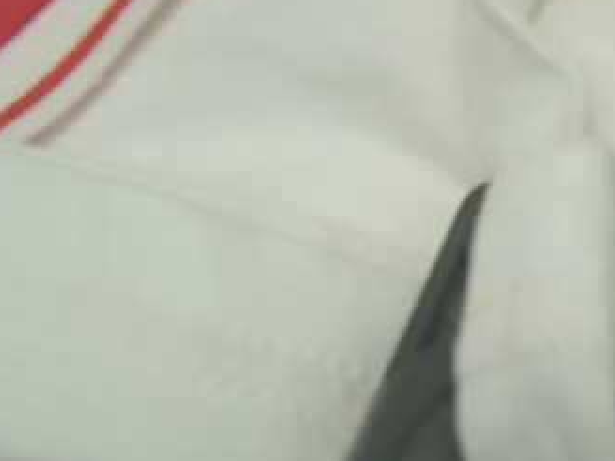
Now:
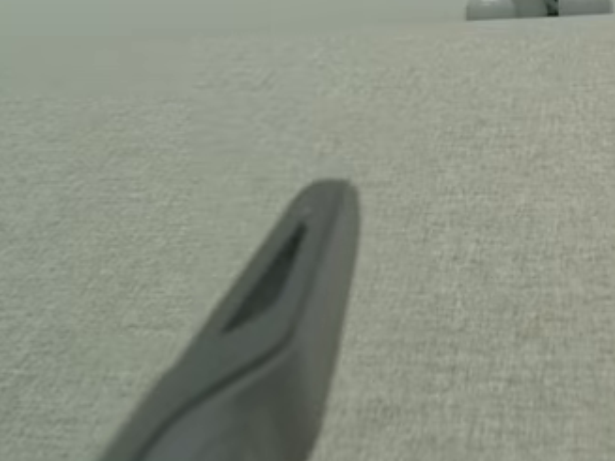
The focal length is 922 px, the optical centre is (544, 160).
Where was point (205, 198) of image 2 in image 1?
out of view
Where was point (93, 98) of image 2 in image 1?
out of view
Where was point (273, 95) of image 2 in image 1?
out of view
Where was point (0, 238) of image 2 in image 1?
out of view
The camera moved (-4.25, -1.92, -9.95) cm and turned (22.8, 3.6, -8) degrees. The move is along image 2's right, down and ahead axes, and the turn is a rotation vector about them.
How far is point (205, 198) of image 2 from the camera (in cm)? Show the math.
Same point in image 1: out of view, so can't triangulate
Depth by eye ≈ 29.8 cm
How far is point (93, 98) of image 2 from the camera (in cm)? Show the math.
Same point in image 1: out of view, so can't triangulate
Depth by eye ≈ 38.0 cm
